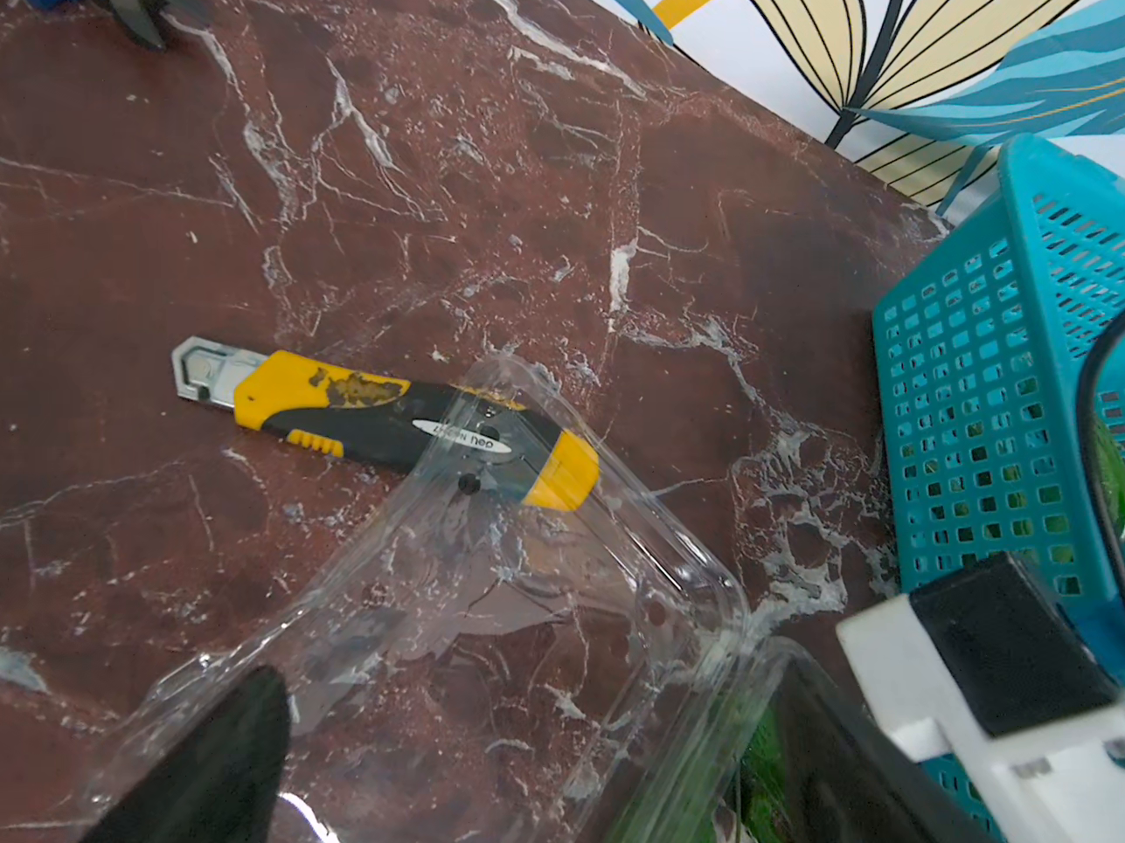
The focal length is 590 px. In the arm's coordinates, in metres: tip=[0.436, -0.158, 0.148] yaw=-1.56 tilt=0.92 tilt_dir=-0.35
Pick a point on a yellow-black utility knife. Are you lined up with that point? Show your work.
Yellow-black utility knife: pixel (342, 411)
Spot straight below the gripper: (372, 640)
Offset right in the picture ≈ -0.021 m
Offset up in the picture ≈ 0.070 m
Picture right, in the arm's axes = (cos(yaw), sin(yaw)) = (cos(-1.56), sin(-1.56)) = (0.011, -1.000)
Picture up, in the arm's axes = (-sin(yaw), cos(yaw)) = (1.000, 0.011)
Move = offset right * picture right + offset up * picture up = -0.021 * (0.011, -1.000) + 0.070 * (1.000, 0.011) = (0.070, 0.022) m
Goal = tip + move = (0.436, -0.158) + (0.070, 0.022) = (0.506, -0.136) m
Distance to move = sqrt(0.070^2 + 0.022^2) = 0.073 m
Lined up (within 0.02 m)? 0.073 >= 0.02, so no
